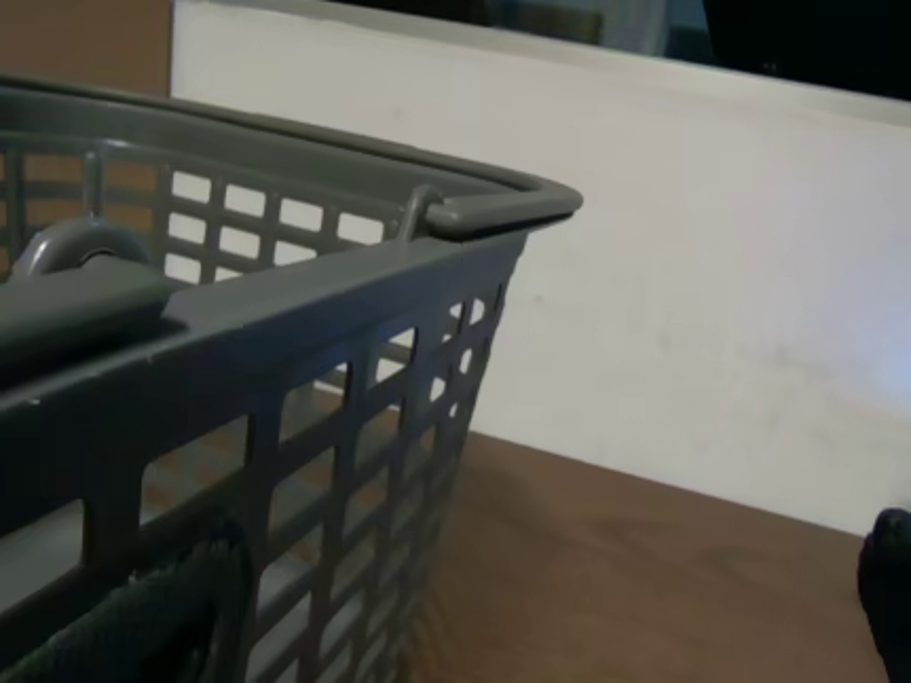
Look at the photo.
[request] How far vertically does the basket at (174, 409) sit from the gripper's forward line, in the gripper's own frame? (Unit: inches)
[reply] According to the wrist camera, the basket at (174, 409) sits relative to the claw's center line at 0.8 inches up.
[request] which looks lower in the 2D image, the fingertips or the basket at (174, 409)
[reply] The fingertips are lower in the 2D image.
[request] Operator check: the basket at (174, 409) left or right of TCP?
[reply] With the gripper as reference, the basket at (174, 409) sits to the left.
